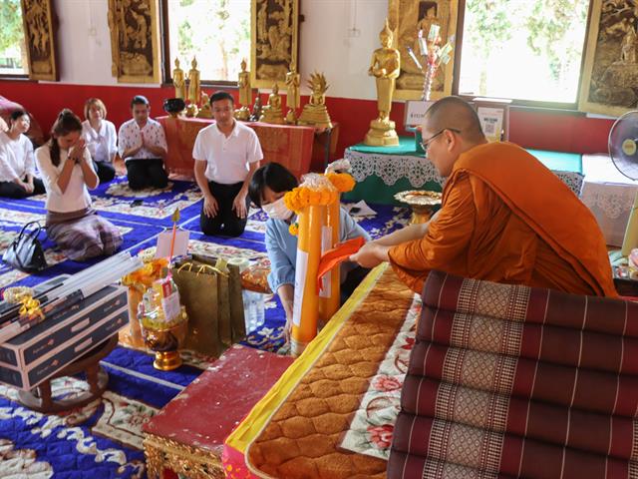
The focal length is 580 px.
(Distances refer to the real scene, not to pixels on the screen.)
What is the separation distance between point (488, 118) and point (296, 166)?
75.5 inches

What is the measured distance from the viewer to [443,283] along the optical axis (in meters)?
1.34

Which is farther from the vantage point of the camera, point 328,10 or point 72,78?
point 72,78

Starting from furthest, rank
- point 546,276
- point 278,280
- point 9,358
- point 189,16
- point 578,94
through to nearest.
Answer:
1. point 189,16
2. point 578,94
3. point 278,280
4. point 9,358
5. point 546,276

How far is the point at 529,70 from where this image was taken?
235 inches

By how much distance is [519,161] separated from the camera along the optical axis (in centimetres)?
168

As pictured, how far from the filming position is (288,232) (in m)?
2.62

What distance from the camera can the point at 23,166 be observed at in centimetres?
567

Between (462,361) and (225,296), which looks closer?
(462,361)

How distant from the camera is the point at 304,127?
5.87 metres

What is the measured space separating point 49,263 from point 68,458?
87.6 inches

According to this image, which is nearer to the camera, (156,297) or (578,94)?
(156,297)

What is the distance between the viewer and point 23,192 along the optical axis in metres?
5.59

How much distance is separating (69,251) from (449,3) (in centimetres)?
428

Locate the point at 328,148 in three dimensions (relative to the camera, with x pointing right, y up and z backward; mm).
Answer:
(101, 972, -6164)

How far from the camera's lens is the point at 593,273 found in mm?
1652

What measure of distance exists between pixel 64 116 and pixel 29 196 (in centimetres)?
228

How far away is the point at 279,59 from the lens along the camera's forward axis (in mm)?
6609

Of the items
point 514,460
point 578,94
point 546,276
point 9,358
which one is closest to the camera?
point 514,460

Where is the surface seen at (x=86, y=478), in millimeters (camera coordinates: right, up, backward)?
(-803, -823, -1995)

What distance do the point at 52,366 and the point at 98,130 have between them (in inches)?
172

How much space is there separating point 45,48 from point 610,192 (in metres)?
7.23

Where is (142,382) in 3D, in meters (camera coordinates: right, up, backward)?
(-0.79, -0.64, -2.57)
